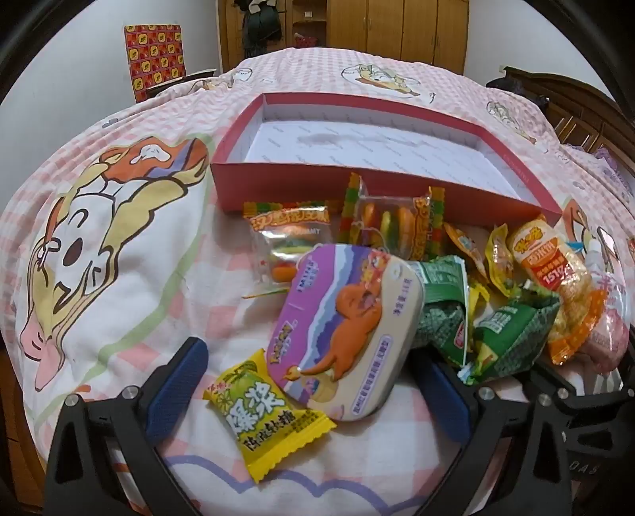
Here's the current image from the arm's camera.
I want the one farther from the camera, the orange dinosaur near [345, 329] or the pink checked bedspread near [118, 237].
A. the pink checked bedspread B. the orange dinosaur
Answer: A.
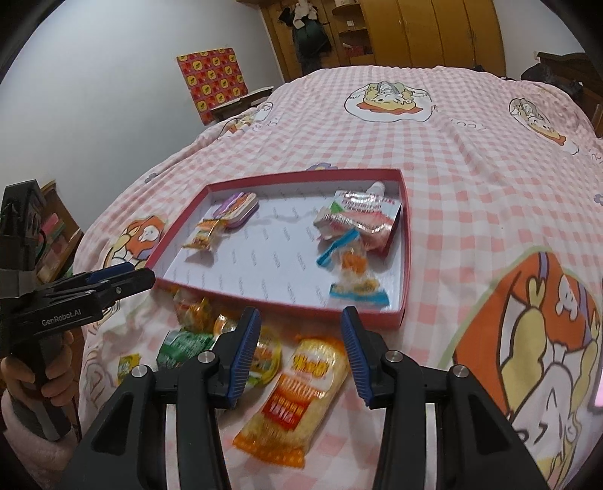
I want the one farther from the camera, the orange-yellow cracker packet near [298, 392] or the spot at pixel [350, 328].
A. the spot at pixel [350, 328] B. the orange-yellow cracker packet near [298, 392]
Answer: B.
